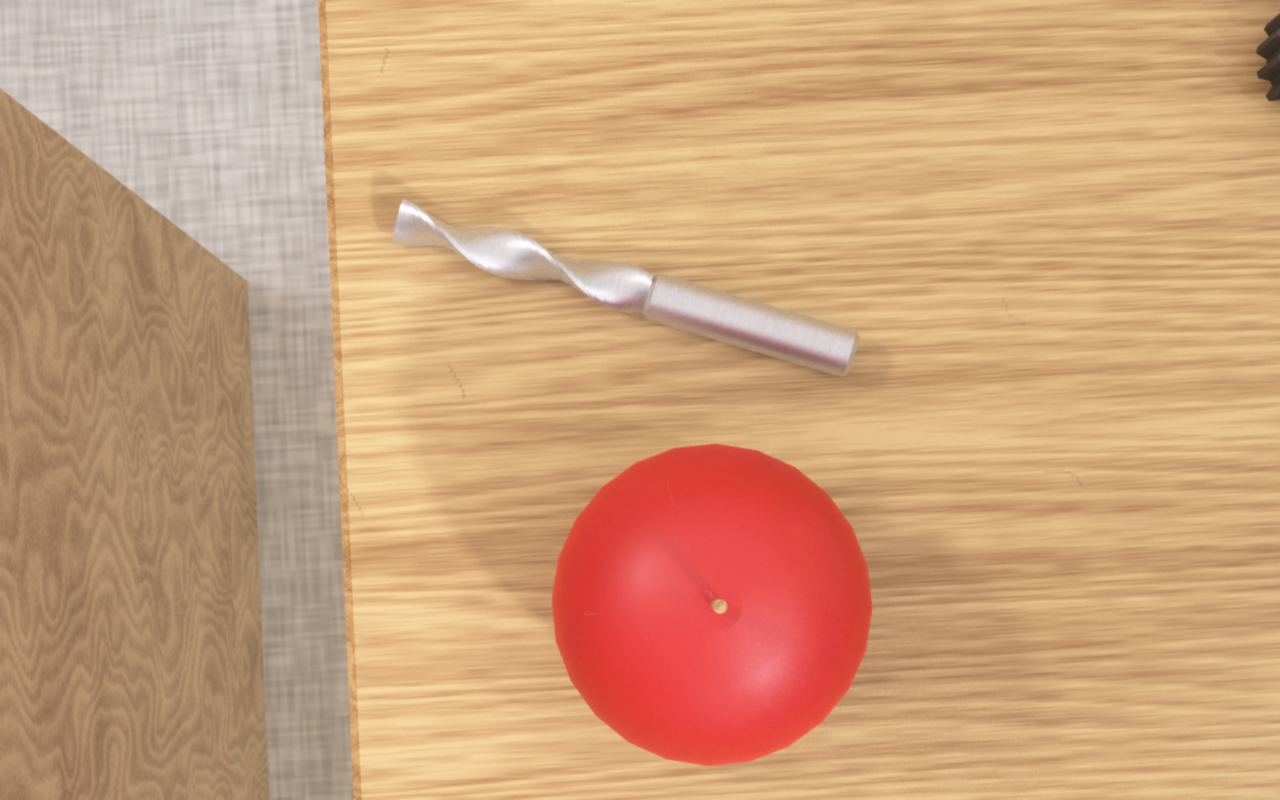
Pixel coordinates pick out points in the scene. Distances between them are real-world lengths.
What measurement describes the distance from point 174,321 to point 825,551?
81.1cm

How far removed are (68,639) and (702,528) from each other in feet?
1.871

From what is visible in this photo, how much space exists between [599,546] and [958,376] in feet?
0.322

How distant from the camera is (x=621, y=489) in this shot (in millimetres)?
408

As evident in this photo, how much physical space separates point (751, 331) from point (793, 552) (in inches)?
2.55

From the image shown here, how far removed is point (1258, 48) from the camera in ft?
1.502

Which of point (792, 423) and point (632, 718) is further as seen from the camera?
point (792, 423)

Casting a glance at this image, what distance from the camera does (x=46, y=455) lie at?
87.9 cm

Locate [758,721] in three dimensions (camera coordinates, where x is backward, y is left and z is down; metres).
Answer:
(-0.397, -0.022, 0.061)

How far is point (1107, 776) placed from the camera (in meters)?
0.446

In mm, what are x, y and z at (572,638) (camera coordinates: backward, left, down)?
(-404, 13, 46)

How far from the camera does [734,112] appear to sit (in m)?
0.457

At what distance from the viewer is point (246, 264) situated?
1.395 m

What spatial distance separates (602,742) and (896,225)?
0.128 metres

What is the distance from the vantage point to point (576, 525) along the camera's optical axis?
0.413 meters

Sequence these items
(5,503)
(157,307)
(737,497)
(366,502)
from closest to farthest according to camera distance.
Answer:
(737,497), (366,502), (5,503), (157,307)

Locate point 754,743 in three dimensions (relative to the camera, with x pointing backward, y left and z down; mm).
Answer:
(-402, -22, 66)

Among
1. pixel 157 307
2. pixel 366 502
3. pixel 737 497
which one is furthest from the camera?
pixel 157 307

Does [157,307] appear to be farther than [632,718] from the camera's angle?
Yes

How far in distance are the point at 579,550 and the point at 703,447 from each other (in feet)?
0.107

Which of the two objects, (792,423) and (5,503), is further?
(5,503)

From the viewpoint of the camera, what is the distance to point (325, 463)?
54.51 inches

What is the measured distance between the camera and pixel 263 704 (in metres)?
1.365
